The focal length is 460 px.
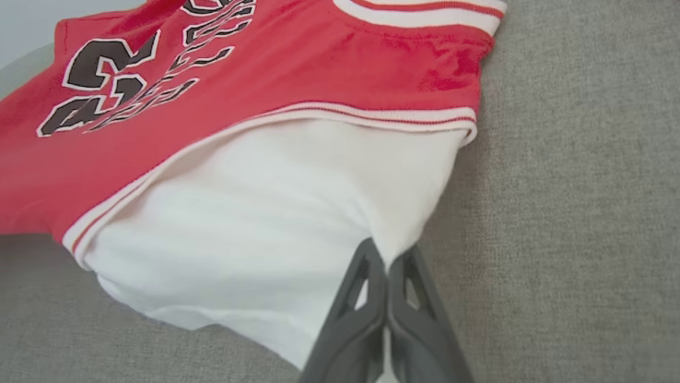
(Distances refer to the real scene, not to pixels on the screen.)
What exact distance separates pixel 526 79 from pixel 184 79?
17.4 cm

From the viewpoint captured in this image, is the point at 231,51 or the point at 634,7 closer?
the point at 634,7

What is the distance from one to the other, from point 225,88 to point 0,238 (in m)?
0.198

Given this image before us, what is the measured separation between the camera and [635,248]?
12.8cm

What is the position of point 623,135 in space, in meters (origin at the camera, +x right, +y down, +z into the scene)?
(0.097, -0.020, 0.145)

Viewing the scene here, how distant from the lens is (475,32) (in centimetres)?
19.0

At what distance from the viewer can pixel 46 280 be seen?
26.2 centimetres

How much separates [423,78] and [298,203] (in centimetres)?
8.3

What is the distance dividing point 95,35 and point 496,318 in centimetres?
34.1

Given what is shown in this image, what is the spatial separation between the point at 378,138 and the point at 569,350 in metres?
0.090

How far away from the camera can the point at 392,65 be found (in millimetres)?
194

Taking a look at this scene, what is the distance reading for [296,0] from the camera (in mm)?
255

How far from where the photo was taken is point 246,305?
147mm

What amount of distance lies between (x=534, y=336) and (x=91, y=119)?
0.270 m

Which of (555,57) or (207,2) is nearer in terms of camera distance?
(555,57)

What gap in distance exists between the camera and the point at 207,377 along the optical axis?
0.597 feet

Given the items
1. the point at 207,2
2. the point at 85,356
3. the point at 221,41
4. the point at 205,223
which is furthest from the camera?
the point at 207,2

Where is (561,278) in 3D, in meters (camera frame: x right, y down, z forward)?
(0.069, 0.027, 0.135)

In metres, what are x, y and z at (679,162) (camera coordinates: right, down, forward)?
(0.109, -0.009, 0.132)

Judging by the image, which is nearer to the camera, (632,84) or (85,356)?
(632,84)

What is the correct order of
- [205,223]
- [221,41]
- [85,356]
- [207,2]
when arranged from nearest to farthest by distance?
[205,223] → [85,356] → [221,41] → [207,2]

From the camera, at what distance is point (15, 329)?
258 mm

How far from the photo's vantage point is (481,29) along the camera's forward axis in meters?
0.191
